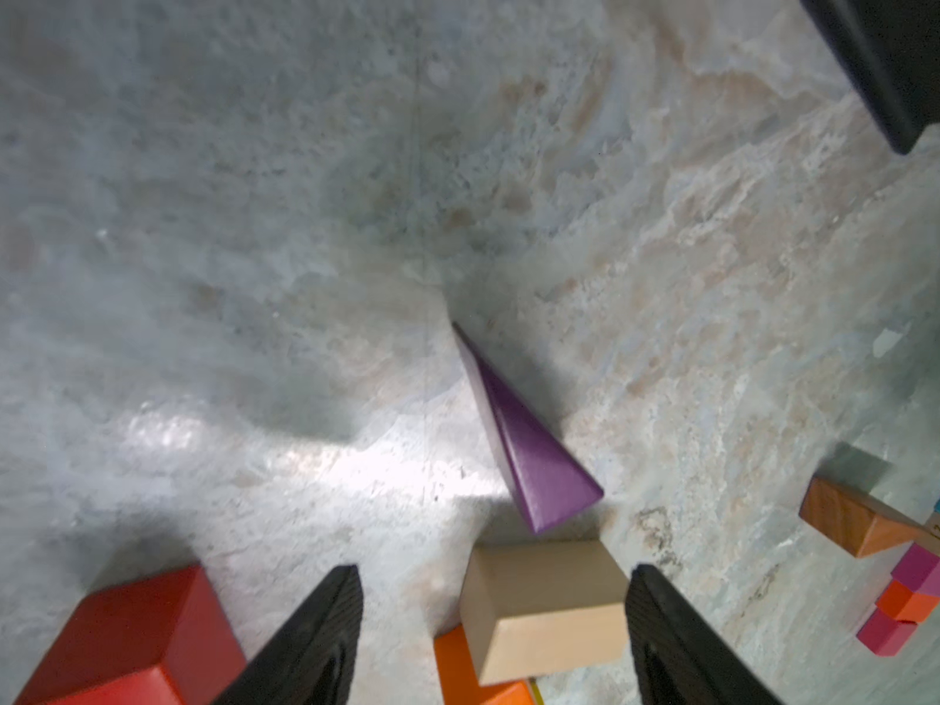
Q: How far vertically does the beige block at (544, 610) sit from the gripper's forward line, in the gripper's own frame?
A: Down 4.0 centimeters
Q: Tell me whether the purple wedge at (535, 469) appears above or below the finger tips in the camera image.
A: Above
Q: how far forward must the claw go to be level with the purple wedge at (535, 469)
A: 2.1 centimeters
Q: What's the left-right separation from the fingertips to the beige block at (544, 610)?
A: Right 1.8 centimeters
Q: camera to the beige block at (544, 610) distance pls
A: 13.0 centimeters
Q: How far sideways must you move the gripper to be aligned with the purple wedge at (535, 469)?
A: Right 1.2 centimeters
